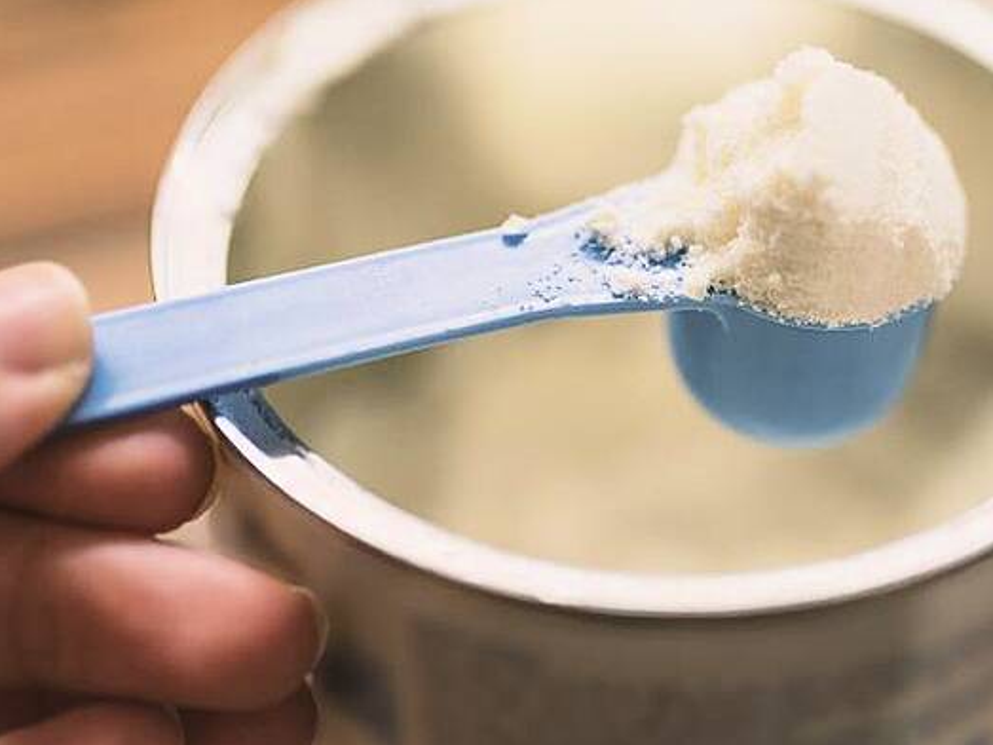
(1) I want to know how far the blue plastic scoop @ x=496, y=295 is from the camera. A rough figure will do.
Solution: approximately 31 cm
